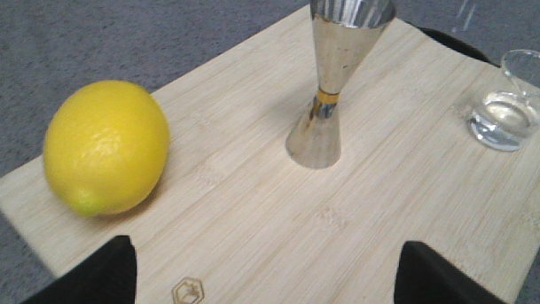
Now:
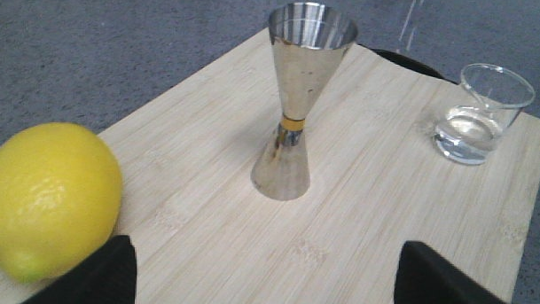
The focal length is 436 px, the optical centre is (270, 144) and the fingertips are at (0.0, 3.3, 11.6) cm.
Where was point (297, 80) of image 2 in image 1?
[334, 56]
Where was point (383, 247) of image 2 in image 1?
[403, 221]
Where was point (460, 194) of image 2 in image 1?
[488, 178]
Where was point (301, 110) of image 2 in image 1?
[336, 84]
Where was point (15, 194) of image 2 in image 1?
[79, 140]
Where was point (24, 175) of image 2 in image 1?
[86, 125]
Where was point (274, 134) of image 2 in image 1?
[309, 105]
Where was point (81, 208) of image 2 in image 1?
[133, 157]
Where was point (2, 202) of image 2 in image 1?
[68, 145]
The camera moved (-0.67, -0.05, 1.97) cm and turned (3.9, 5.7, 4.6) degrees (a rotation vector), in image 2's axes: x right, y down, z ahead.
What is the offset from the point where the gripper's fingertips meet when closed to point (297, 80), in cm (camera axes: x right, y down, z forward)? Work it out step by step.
Same point in image 1: (334, 56)
Lens distortion: small, but the shift is too small to rely on once the turn is undone
Depth by eye ≈ 22.5 cm
Right of the camera = (x − centre x) × depth ÷ focal length = (297 − 270) × 22.5 ÷ 436 = 1.4 cm
Down from the camera = (y − centre y) × depth ÷ focal length = (80 − 144) × 22.5 ÷ 436 = -3.3 cm
From the fingertips = (right, down, depth) − fingertips = (1.4, -3.3, 22.5) − (0.0, 3.3, 11.6) = (1.4, -6.6, 10.9) cm
Between the fingers? no
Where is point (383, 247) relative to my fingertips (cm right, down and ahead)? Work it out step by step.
Same point in image 1: (403, 221)
Lens distortion: small
Corrected for the turn = (403, 221) rotated by (-3.9, -5.7, -4.6) degrees = (365, 240)
Disparity in x = 365 − 383 = -18 px
Pixels from centre = 365 − 270 = 95 px
Depth = (focal length × move right − pixels from centre × move ahead) ÷ disparity = (436 × (-0.67) − 95 × 1.97) ÷ (-18) = (-292.12 − 187.15) ÷ (-18) = -479.27 ÷ (-18) = 26.6 cm
Right of the camera = (x − centre x) × depth ÷ focal length = (383 − 270) × 26.6 ÷ 436 = 6.9 cm
Down from the camera = (y − centre y) × depth ÷ focal length = (247 − 144) × 26.6 ÷ 436 = 6.3 cm
From the fingertips = (right, down, depth) − fingertips = (6.9, 6.3, 26.6) − (0.0, 3.3, 11.6) = (6.9, 3.0, 15.0) cm
Between the fingers? no
